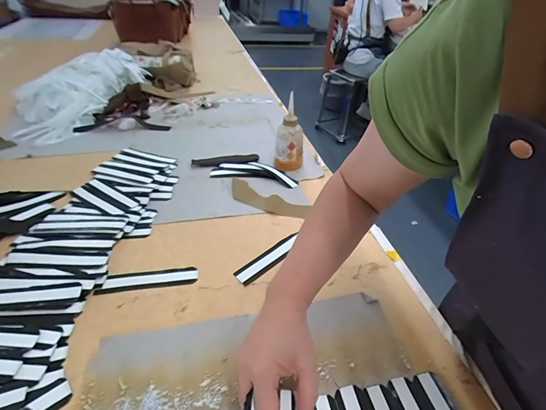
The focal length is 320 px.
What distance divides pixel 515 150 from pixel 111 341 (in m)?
0.44

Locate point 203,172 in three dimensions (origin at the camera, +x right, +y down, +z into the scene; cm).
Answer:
(-15.1, -7.0, 70.2)

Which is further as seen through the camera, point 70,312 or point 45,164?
point 45,164

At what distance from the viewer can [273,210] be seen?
23.87 inches

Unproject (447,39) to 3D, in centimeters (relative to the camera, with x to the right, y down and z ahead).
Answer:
(11.0, -10.5, 20.4)

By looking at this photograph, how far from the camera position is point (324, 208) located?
1.277 feet

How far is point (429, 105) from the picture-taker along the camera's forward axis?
0.23 metres

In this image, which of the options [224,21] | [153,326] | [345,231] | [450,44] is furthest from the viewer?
[224,21]

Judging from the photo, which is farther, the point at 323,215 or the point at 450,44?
the point at 323,215

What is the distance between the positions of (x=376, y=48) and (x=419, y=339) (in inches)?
80.67

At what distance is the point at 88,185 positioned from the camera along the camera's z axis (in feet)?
2.07

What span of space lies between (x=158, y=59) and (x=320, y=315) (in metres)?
0.97

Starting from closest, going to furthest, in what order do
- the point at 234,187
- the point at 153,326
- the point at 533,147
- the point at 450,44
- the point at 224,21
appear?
the point at 533,147 → the point at 450,44 → the point at 153,326 → the point at 234,187 → the point at 224,21

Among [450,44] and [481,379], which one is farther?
[481,379]

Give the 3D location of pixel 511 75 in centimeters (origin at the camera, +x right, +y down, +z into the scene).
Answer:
(13.6, -7.4, 18.3)

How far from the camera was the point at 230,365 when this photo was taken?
1.247 ft

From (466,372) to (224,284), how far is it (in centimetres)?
32.4

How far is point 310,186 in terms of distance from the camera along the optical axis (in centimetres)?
67.2

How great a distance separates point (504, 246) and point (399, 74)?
14.2cm

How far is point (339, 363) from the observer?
15.22 inches

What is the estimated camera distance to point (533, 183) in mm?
183

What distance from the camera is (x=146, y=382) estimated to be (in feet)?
1.18

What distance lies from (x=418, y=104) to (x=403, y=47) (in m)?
0.05
